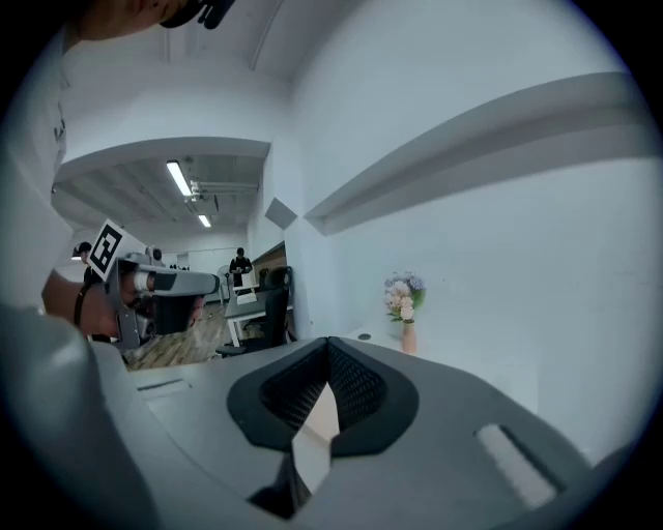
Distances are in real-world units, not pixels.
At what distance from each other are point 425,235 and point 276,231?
1893mm

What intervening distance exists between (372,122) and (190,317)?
75.7cm

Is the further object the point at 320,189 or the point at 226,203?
the point at 226,203

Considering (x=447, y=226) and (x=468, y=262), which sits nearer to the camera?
(x=468, y=262)

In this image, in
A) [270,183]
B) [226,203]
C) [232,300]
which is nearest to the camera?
[270,183]

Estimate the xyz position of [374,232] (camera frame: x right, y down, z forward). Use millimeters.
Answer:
(213, -148, 744)

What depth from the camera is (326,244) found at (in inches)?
44.52

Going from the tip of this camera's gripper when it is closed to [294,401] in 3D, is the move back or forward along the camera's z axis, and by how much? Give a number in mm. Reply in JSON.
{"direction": "back", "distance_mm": 41}

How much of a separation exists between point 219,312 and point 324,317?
4947mm

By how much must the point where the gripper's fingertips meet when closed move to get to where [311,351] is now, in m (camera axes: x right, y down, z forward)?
(-0.005, 0.000, -0.021)

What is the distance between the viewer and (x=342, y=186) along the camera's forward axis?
26.31 inches

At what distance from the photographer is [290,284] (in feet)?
4.22

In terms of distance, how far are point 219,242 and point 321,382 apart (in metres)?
7.00

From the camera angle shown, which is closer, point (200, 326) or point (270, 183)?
point (270, 183)

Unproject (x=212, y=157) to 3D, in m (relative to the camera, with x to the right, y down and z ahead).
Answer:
(-2.190, -1.939, 2.142)

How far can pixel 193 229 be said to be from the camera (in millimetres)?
4903

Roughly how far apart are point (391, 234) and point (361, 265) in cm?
25.9

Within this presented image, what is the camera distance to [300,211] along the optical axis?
105.0 cm

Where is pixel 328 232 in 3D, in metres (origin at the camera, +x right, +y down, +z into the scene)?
(-0.017, -0.215, 1.096)

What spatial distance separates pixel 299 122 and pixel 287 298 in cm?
142.6

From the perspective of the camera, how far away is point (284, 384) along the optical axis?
6.2 centimetres

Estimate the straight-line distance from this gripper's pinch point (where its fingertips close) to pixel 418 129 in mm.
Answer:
556

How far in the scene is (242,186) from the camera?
114.61 inches

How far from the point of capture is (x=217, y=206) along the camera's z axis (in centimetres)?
361.3

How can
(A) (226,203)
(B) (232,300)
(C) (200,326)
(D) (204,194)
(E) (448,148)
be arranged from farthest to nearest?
(A) (226,203) → (C) (200,326) → (D) (204,194) → (B) (232,300) → (E) (448,148)

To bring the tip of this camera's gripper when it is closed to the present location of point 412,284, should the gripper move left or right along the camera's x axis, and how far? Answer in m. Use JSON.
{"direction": "right", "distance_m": 0.293}

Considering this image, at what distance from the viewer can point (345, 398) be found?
0.07 m
